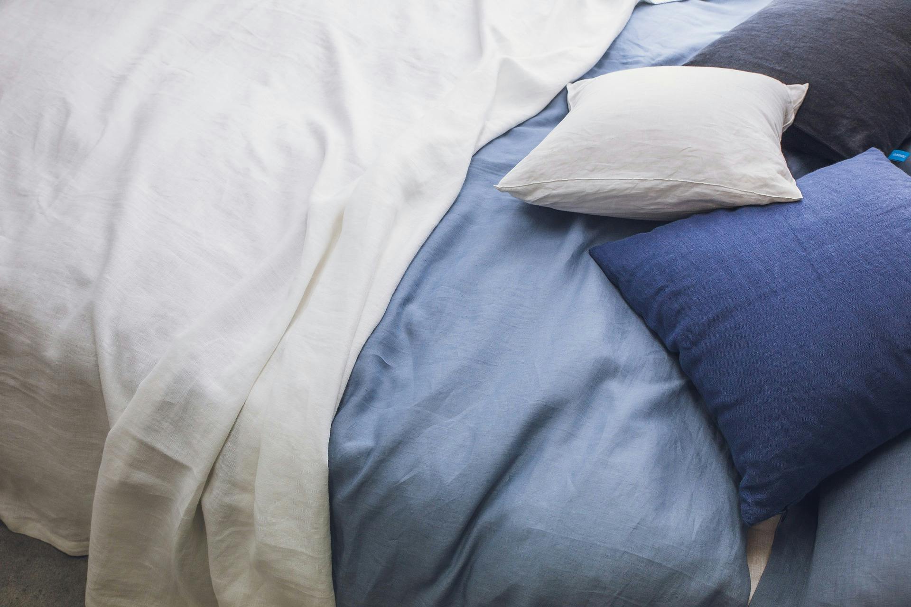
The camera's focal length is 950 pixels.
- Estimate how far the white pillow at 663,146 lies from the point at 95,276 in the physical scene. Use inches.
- 29.3 inches.
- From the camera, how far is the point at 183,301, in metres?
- 1.175 metres.
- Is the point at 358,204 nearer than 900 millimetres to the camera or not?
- No.
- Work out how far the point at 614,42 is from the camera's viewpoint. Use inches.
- 67.6 inches.
